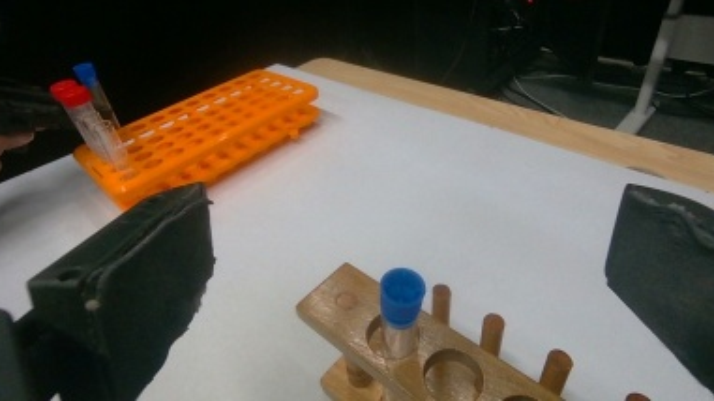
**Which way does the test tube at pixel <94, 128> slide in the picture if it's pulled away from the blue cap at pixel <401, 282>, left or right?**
Left

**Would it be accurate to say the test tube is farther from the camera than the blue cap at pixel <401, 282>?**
Yes

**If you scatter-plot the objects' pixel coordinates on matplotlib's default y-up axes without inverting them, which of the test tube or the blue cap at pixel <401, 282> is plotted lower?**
The test tube

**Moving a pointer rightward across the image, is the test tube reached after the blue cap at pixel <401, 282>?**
No

